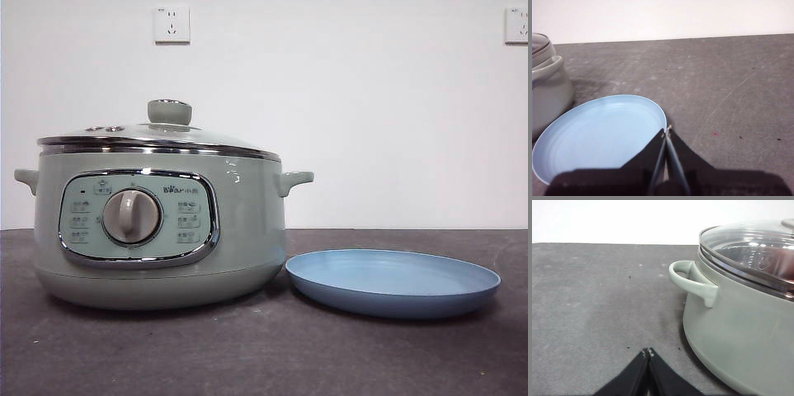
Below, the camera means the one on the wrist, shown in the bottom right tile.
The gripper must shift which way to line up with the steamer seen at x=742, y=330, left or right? right
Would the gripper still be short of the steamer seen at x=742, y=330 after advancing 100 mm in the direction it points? no
